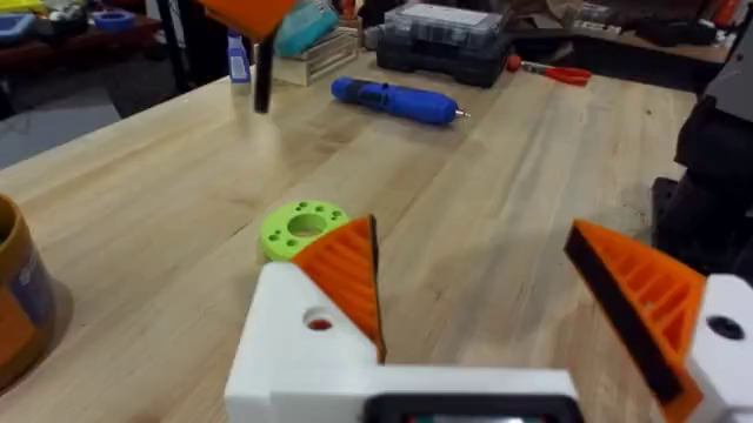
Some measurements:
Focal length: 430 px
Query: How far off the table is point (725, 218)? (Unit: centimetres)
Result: 4.6
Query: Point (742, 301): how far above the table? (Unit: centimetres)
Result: 21.8
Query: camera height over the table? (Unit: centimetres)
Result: 28.8
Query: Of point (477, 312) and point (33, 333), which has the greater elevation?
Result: point (33, 333)
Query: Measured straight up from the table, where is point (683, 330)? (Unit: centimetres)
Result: 21.6
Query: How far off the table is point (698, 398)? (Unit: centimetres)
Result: 21.4
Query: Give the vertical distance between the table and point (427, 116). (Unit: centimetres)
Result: 2.1
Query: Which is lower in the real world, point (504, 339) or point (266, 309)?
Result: point (504, 339)
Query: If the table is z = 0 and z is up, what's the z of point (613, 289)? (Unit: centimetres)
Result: 20.8
